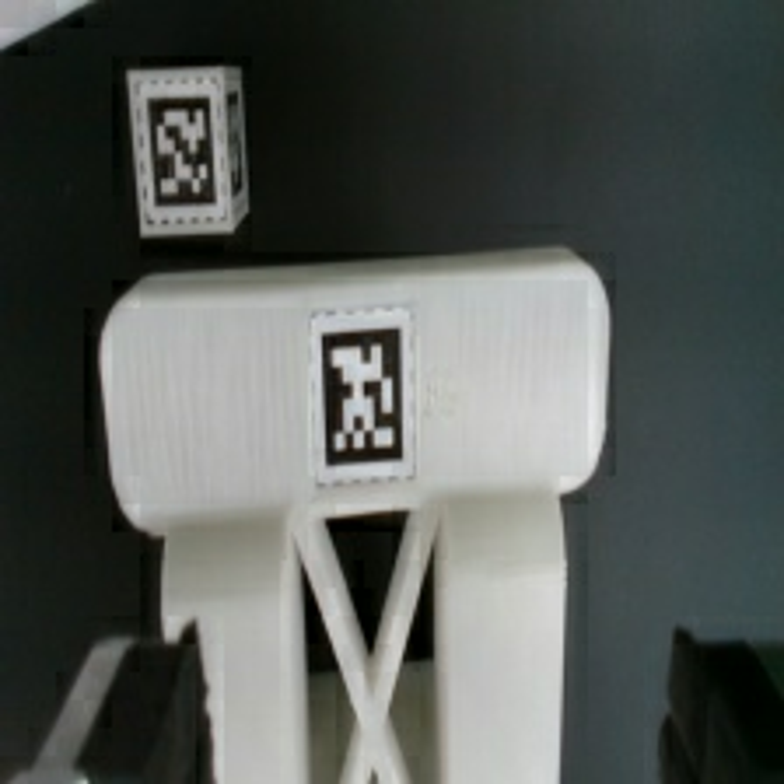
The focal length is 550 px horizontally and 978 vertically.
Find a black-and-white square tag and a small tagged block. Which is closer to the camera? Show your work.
Black-and-white square tag: at (362, 362), depth ≈ 13.8 cm
Small tagged block: at (187, 124), depth ≈ 18.2 cm
Comparison: 13.8 < 18.2
Closer: black-and-white square tag
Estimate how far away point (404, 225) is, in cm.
22.2
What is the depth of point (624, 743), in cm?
27.1
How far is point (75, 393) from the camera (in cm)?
22.3
